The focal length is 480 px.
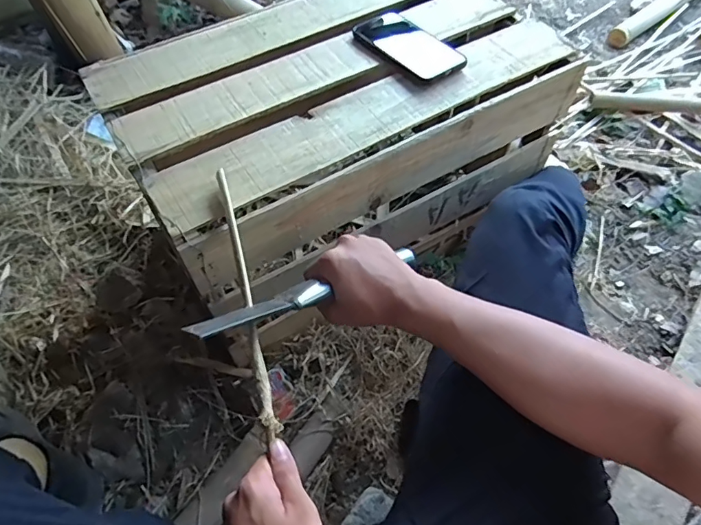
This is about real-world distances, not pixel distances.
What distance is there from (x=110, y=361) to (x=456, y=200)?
2.058ft

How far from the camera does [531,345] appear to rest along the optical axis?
40.2 centimetres

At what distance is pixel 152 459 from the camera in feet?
2.332

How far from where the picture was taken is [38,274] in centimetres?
87.5

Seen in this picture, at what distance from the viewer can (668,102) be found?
3.509ft

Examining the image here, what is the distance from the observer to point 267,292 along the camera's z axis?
79.1 cm

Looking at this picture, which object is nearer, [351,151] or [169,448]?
[351,151]

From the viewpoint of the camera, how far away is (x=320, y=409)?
69.1 centimetres

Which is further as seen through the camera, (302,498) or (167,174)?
(167,174)

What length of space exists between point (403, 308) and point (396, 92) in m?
0.307

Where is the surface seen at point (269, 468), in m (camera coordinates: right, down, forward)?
(-0.064, 0.161, 0.371)

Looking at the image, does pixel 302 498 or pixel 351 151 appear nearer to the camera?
pixel 302 498

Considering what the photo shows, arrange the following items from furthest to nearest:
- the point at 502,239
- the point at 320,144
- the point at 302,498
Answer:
the point at 320,144 > the point at 502,239 > the point at 302,498

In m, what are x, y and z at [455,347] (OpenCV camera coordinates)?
(0.094, 0.076, 0.425)

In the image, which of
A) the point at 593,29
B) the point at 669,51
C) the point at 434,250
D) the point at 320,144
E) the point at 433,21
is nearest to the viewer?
the point at 320,144

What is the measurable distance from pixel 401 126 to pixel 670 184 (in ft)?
2.254

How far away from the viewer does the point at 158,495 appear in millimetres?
671

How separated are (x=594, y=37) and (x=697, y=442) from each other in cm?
130.1

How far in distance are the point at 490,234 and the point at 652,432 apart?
23.6 cm

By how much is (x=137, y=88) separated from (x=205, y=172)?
202 mm

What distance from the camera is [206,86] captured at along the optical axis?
0.621 metres

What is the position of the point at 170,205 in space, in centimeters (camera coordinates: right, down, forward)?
(-19.3, -6.1, 50.8)

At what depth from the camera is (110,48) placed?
1167 millimetres
